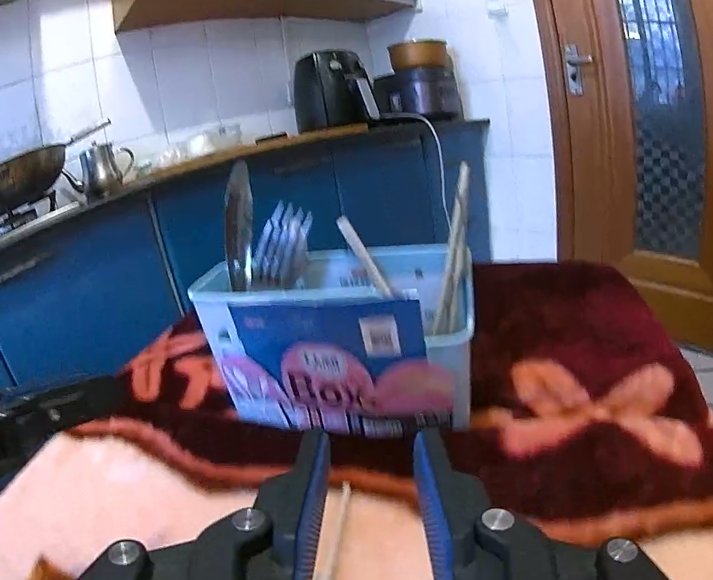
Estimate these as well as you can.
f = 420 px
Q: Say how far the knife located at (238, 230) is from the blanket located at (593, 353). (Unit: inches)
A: 12.0 inches.
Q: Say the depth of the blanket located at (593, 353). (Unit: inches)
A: 12.3 inches.
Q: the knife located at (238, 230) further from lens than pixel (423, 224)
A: No.
